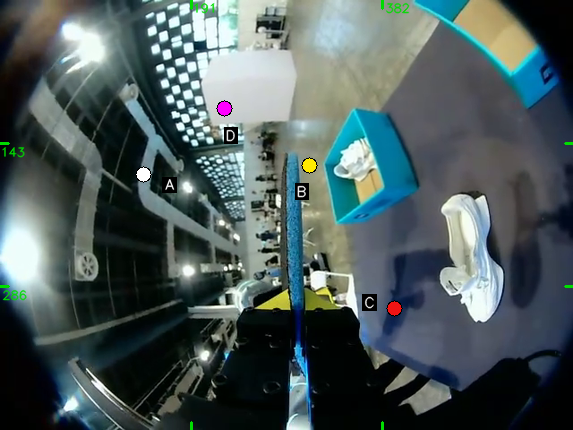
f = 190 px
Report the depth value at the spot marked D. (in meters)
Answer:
4.92 m
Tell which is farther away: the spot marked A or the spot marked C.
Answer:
the spot marked A
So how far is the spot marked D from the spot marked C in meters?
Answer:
6.43 m
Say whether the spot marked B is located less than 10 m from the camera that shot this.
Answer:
yes
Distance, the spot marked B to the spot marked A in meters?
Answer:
5.32 m
